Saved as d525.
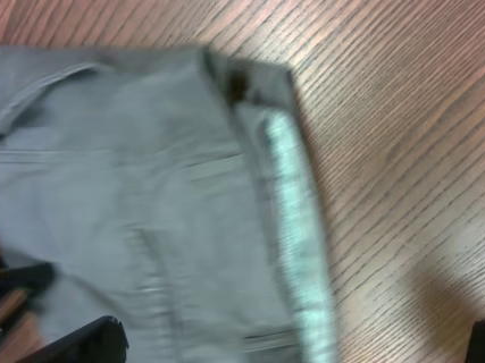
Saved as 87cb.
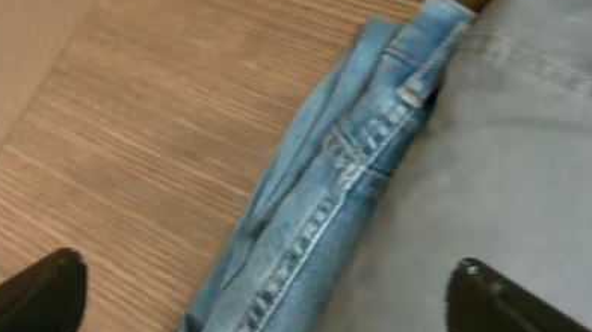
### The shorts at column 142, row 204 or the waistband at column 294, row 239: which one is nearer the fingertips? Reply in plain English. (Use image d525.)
The fingertips lie closer to one of the shorts at column 142, row 204 and the waistband at column 294, row 239: the waistband.

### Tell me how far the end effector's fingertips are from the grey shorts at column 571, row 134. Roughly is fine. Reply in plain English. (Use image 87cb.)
The gap from the gripper tips to the grey shorts at column 571, row 134 is around 16 cm.

